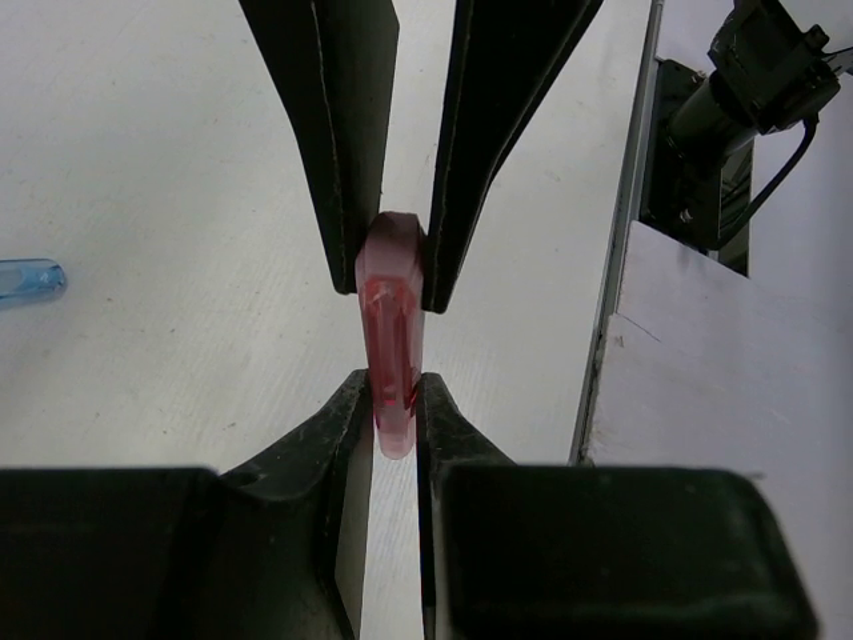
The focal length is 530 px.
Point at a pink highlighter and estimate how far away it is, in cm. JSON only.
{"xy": [389, 274], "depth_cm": 10.8}
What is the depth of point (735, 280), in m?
0.438
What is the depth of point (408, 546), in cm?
29.1
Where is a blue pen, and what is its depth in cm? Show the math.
Position in the image: (28, 280)
Edges: (31, 259), (33, 301)
Apparent size = sqrt((33 - 31)^2 + (301 - 259)^2) = 42 px
Real size: about 2.3 cm
Distance = focal length * real size / apparent size = 530 * 2.3 / 42 = 29.0 cm
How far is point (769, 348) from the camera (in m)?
0.421
